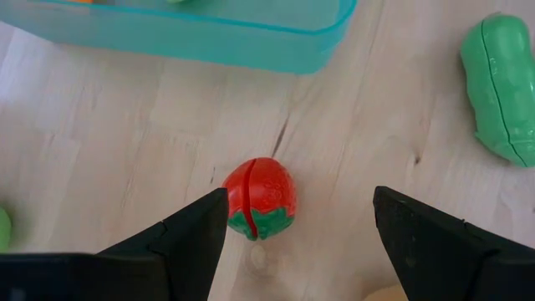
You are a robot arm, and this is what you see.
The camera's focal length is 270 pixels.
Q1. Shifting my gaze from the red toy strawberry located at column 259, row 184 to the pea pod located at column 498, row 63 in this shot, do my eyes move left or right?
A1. right

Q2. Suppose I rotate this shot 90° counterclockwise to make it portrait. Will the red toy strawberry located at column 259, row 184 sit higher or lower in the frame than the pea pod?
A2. lower

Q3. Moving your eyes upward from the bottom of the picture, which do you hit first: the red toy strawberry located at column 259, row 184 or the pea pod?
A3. the red toy strawberry

